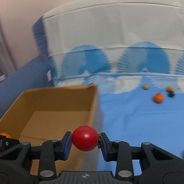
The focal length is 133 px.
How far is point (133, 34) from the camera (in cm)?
51.5
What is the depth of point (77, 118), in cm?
44.0
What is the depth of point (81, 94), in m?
0.419
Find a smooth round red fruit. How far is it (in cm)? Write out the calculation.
Pixel: (85, 138)
Opposite edges: (71, 135), (97, 140)
Size in pixels = sqrt((97 - 71)**2 + (140 - 135)**2) = 26 px
True size ~ 2.6 cm
Distance from the camera = focal length * true size / size in pixels = 133 * 2.6 / 26 = 13.3 cm
